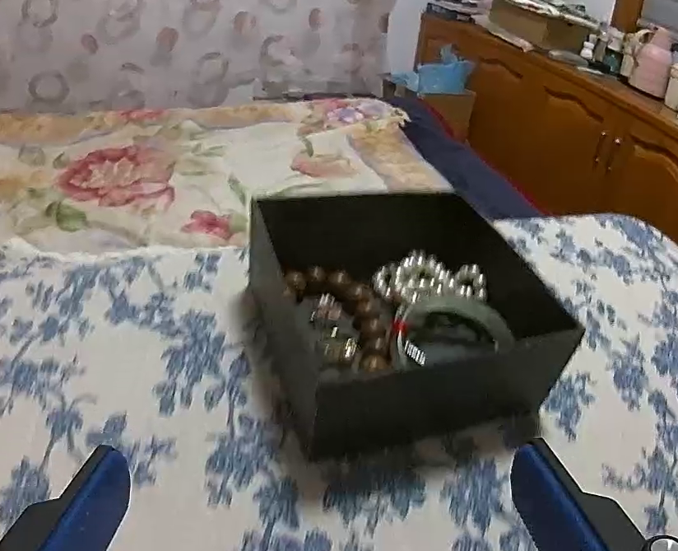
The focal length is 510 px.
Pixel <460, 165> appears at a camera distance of 119.5 centimeters.
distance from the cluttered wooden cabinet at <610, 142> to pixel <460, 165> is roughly 56.9 centimeters
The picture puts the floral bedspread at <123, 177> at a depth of 96.3 centimeters.
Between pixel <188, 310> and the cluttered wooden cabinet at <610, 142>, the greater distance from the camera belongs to the cluttered wooden cabinet at <610, 142>.
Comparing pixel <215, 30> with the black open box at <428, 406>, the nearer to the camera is the black open box at <428, 406>.
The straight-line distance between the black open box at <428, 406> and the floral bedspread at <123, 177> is 93.5 centimeters.
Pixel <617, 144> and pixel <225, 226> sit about 118.2 centimeters from each other.
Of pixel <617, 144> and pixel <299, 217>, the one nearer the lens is pixel <299, 217>.
